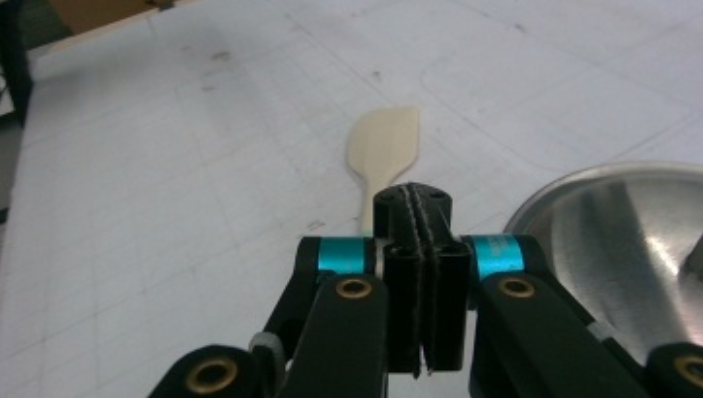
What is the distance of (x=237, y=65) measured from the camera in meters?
0.369

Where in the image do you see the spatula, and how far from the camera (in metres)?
(387, 146), 0.250 metres

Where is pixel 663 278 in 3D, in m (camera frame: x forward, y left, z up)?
(0.149, -0.114, -0.029)

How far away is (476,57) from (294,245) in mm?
199

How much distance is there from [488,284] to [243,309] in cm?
14.5

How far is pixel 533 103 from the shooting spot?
254 mm

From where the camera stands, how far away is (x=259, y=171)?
256 millimetres

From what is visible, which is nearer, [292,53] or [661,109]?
[661,109]

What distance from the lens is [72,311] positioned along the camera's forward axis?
20.6cm

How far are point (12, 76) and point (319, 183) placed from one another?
33.8cm

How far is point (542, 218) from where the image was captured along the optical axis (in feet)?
0.608

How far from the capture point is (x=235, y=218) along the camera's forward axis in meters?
0.231

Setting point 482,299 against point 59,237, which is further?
point 59,237

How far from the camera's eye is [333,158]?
252 millimetres

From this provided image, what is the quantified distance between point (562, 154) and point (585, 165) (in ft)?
0.045

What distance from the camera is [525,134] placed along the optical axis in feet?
0.770

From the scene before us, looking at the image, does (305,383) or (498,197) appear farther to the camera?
(498,197)

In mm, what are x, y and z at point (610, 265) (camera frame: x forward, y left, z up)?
(159, -100, -26)
